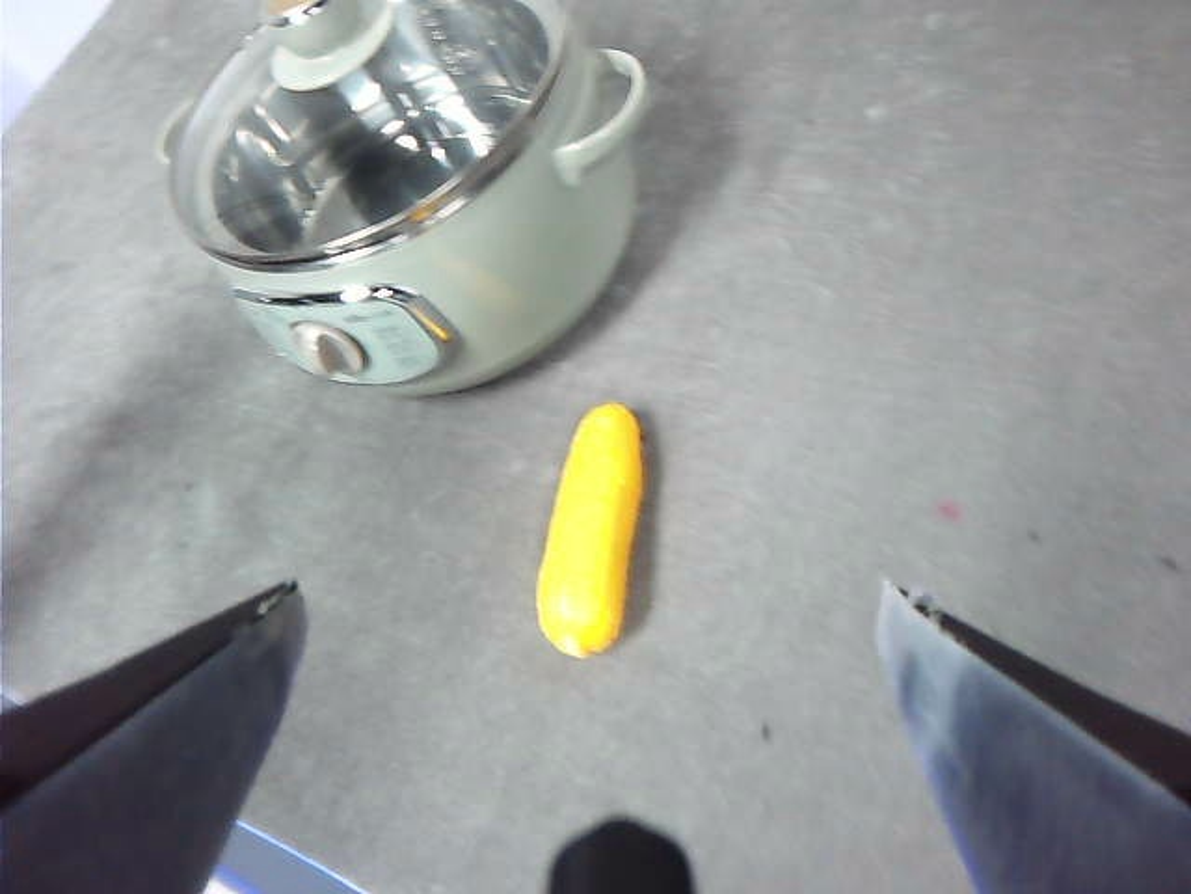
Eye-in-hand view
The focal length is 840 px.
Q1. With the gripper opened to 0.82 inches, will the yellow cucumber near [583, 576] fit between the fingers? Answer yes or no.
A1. no

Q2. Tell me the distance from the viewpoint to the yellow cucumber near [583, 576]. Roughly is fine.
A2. approximately 16 inches

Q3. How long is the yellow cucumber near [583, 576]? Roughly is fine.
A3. approximately 5 inches

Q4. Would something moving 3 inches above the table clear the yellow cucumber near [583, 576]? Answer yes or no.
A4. yes

